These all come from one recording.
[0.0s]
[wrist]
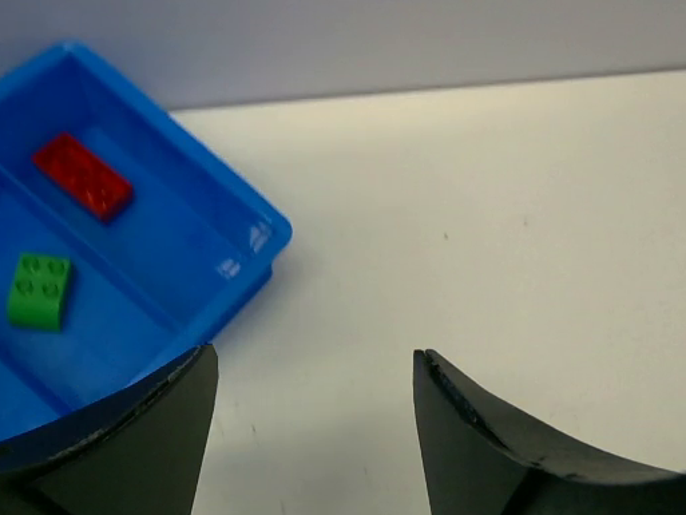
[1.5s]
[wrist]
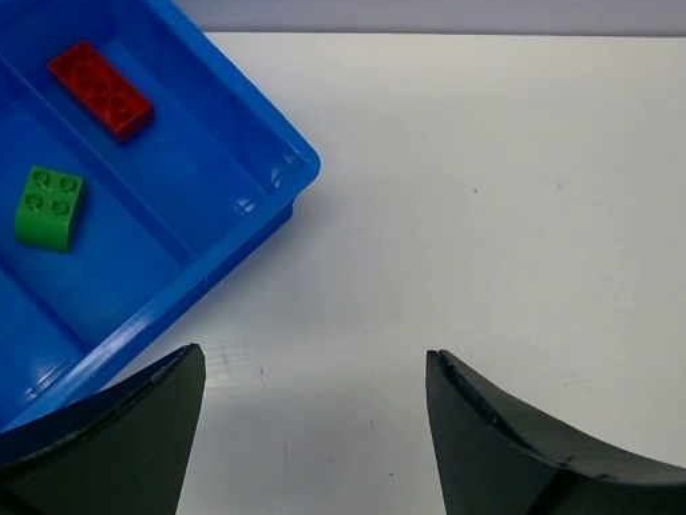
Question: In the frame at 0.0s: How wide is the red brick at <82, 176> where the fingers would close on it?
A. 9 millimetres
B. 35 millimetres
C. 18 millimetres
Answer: B. 35 millimetres

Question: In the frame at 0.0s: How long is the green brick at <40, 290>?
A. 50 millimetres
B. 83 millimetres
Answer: A. 50 millimetres

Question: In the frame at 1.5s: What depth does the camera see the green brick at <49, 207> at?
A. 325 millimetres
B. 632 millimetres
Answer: A. 325 millimetres

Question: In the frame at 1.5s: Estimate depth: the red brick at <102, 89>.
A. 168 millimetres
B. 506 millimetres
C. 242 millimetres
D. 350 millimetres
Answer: D. 350 millimetres

